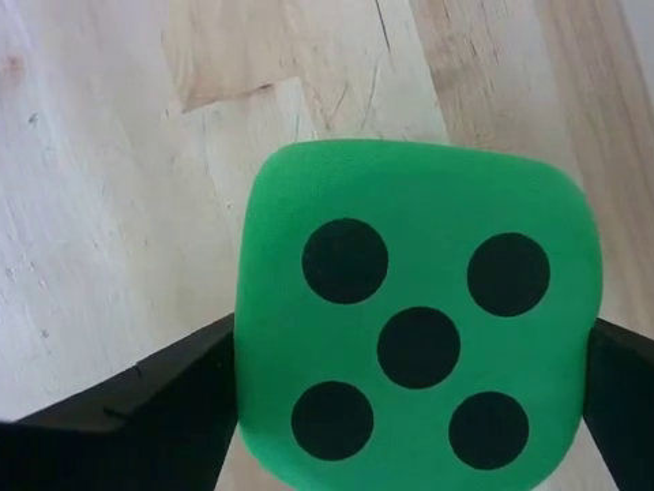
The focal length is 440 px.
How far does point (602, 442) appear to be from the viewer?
0.083 m

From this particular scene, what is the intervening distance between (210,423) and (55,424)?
0.032 metres

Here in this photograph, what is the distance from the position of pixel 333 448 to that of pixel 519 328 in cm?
4.5

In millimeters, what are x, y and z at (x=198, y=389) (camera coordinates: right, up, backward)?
(-22, -25, -78)

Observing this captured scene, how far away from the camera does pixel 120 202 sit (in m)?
0.165

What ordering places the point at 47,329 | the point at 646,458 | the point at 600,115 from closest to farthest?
1. the point at 646,458
2. the point at 600,115
3. the point at 47,329

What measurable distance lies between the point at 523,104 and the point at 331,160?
0.328 feet

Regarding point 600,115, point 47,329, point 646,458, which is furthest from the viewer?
point 47,329

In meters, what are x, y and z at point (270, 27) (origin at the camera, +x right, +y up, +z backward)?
(-0.019, 0.075, -0.155)

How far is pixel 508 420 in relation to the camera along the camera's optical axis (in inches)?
3.38

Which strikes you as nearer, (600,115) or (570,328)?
(570,328)

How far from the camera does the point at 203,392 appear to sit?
0.265 ft

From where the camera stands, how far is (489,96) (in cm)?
15.2

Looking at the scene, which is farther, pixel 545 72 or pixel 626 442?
pixel 545 72

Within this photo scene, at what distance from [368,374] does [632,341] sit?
0.172 ft

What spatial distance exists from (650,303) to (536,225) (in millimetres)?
111

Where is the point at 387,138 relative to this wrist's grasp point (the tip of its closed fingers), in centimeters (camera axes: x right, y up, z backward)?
(0.1, 5.8, -4.8)

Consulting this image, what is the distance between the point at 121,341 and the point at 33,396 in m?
0.040

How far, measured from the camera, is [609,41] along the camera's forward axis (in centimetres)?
14.7

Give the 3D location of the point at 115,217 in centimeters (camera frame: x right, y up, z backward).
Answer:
(-7.5, 1.0, -16.5)

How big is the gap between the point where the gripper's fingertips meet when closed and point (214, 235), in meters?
0.085

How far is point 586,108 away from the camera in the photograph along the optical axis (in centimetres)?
14.9

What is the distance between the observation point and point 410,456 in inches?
3.45

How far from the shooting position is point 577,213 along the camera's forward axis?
8.3cm

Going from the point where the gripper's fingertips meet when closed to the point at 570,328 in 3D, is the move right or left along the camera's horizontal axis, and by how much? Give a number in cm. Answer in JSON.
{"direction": "right", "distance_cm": 2.8}

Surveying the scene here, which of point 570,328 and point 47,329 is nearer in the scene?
point 570,328

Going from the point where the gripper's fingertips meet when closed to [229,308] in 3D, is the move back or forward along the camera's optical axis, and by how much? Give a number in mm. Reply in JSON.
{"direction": "forward", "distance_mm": 57}
